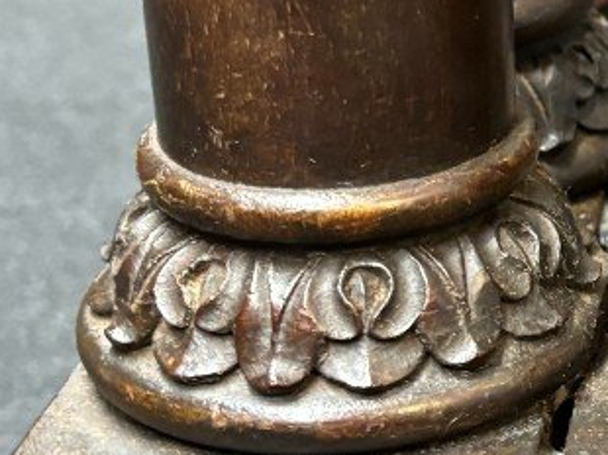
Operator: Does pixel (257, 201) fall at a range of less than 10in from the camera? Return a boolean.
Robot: false
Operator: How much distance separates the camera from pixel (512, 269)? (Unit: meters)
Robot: 0.582m
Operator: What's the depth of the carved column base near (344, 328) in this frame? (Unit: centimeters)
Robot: 56.1cm
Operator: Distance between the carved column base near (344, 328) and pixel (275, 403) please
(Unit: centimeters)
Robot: 1.8cm
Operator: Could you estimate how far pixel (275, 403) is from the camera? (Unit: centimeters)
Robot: 56.0cm
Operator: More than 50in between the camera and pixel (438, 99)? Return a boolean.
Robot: false
